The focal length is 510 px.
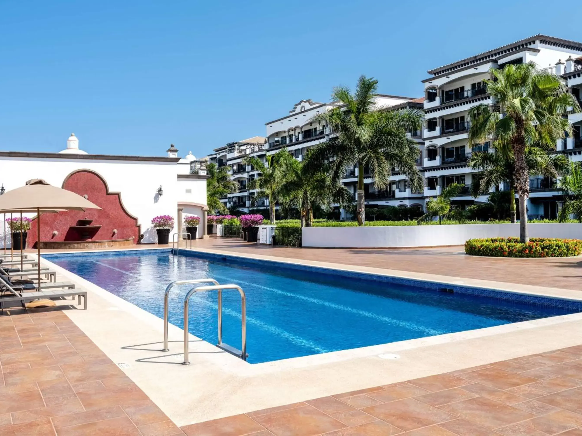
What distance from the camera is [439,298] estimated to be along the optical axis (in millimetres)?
10656

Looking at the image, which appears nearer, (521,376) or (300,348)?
(521,376)

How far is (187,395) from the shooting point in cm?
419

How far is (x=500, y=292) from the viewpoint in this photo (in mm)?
9726

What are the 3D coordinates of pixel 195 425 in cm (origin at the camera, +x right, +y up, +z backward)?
(-67, -147, -359)

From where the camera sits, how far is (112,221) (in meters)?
27.1

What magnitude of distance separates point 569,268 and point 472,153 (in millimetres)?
29955

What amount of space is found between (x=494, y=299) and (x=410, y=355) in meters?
5.17

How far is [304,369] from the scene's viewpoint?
493 centimetres

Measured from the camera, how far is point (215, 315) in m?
9.78

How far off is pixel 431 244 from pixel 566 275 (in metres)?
10.6

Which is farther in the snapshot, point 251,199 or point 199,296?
point 251,199

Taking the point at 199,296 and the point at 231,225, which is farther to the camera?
the point at 231,225

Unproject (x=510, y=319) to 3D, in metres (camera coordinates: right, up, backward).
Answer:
(3.81, -1.77, -8.80)

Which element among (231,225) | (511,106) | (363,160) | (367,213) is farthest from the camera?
(367,213)

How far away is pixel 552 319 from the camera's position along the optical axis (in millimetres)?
7237

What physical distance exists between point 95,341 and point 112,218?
73.1 ft

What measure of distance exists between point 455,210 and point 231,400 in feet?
95.5

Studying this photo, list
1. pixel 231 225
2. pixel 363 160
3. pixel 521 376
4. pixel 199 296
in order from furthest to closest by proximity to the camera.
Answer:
pixel 231 225
pixel 363 160
pixel 199 296
pixel 521 376

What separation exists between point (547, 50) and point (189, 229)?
33227mm

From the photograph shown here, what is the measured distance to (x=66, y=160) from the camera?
25799mm

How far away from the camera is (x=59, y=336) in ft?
20.9

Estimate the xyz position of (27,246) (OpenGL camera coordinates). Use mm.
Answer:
(-13017, -1383, -25003)
